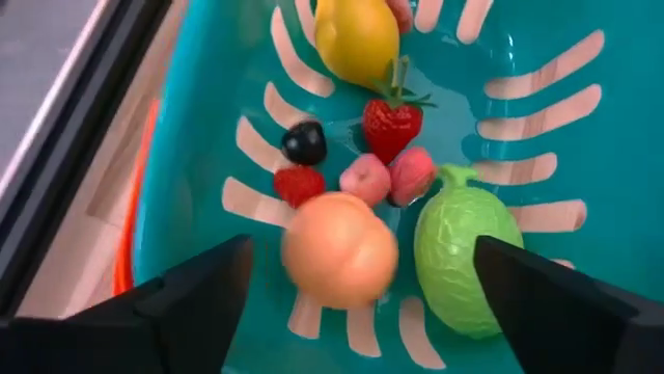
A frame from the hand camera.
[request] If you swept your gaze across the photo from one side edge to the other, which edge, right or left, should you start from to reach the bumpy green fruit located at (465, 244) as late as possible?
[reply] left
[request] If x runs from the photo's left edge rightward, is the yellow lemon located at (358, 36)'s x minus the bumpy green fruit located at (465, 244)'s x positive?
[reply] no
